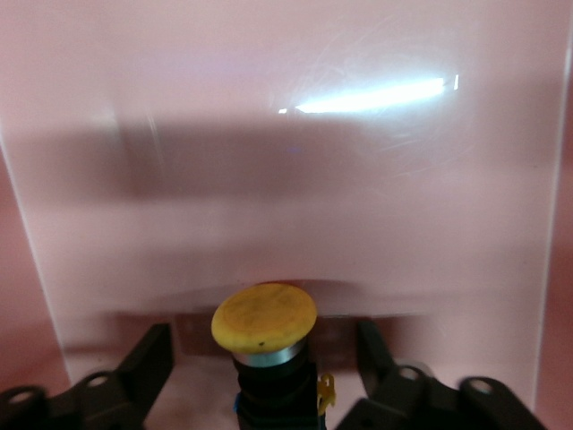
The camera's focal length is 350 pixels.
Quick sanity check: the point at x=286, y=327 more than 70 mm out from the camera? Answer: yes
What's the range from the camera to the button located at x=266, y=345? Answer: about 116 mm
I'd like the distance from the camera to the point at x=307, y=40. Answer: about 118 mm
